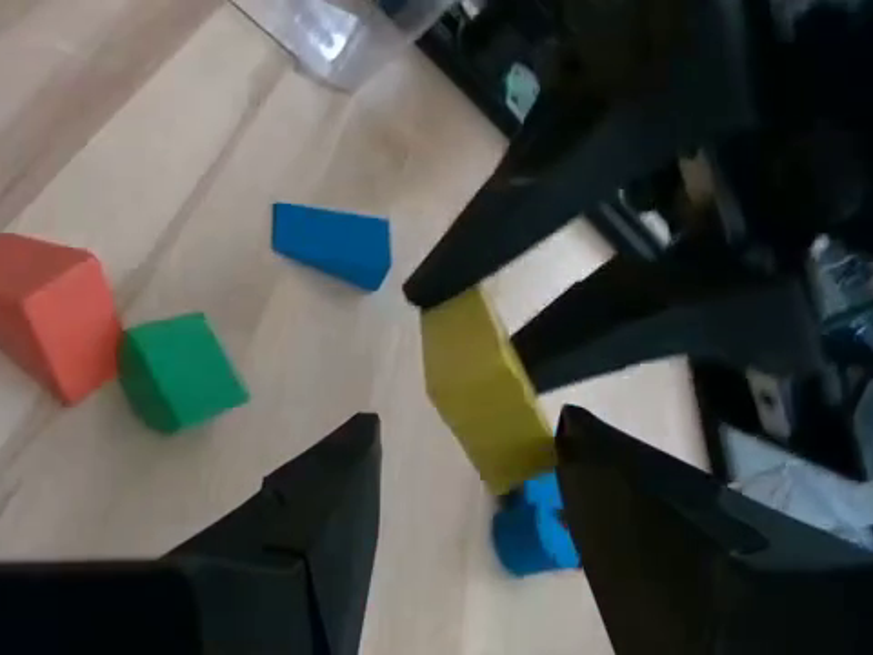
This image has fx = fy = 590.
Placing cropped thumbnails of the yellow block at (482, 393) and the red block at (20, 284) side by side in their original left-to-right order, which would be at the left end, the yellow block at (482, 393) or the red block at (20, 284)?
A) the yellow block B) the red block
B)

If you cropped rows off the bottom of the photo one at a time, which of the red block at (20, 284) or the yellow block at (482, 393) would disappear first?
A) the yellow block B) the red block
A)

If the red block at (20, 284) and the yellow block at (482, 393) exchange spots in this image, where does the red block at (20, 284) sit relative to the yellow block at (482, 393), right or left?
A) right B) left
A)

